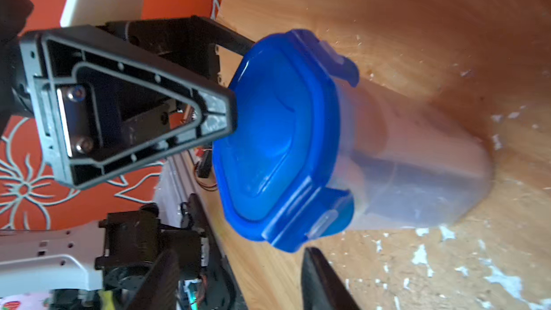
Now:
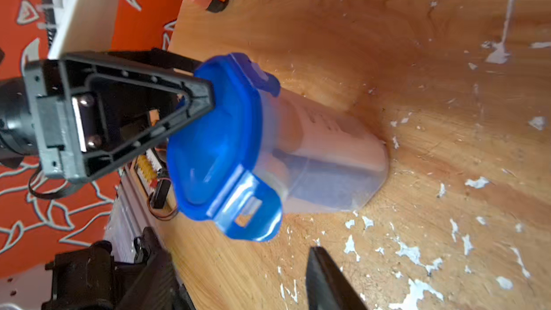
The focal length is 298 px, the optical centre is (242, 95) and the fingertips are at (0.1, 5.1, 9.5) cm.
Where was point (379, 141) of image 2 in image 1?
[474, 139]
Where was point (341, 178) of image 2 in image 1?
[433, 189]
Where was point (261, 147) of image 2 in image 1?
[337, 154]
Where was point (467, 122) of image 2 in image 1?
out of view
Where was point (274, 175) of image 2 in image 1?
[354, 187]
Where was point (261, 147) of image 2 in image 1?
[338, 153]
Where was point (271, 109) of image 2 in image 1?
[348, 103]
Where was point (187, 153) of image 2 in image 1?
[238, 153]
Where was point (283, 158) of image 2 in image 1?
[364, 165]
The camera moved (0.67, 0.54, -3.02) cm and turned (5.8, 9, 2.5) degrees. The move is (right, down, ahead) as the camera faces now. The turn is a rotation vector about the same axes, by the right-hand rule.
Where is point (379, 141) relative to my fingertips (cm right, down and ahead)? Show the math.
Same point in image 1: (474, 139)
Lens distortion: small
With the camera's turn undone = (474, 139) rotated by (-5.8, -9, -2.5) degrees = (412, 156)
Shift in x = 412 - 379 = 33 px
Pixels from centre = 412 - 242 = 170 px
Depth = (focal length * move right - pixels from centre * move ahead) / shift = (298 * 0.67 - 170 * (-3.02)) / 33 = (199.66 - (-513.4)) / 33 = 713.06 / 33 = 21.6 cm
Right of the camera: about 10.0 cm
Down from the camera: about 3.1 cm
From the fingertips = (right, down, depth) - fingertips = (10.0, 3.1, 21.6) - (0.1, 5.1, 9.5) = (9.9, -2.0, 12.1) cm
Is that point where the fingertips would close? no
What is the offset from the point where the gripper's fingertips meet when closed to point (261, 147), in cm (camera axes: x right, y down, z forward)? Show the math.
Same point in image 1: (337, 154)
Lens distortion: small
With the camera's turn undone = (337, 154) rotated by (-5.8, -9, -2.5) degrees = (292, 180)
Shift in y = 180 - 147 = 33 px
Pixels from centre = 180 - 95 = 85 px
Depth = (focal length * move down - pixels from centre * move ahead) / shift = (298 * 0.54 - 85 * (-3.02)) / 33 = (160.92 - (-256.7)) / 33 = 417.62 / 33 = 12.7 cm
Right of the camera = (x - centre x) * depth / focal length = (261 - 242) * 12.7 / 298 = 0.8 cm
Down from the camera = (y - centre y) * depth / focal length = (147 - 95) * 12.7 / 298 = 2.2 cm
From the fingertips = (right, down, depth) - fingertips = (0.8, 2.2, 12.7) - (0.1, 5.1, 9.5) = (0.7, -2.9, 3.2) cm
Is that point where the fingertips would close? no
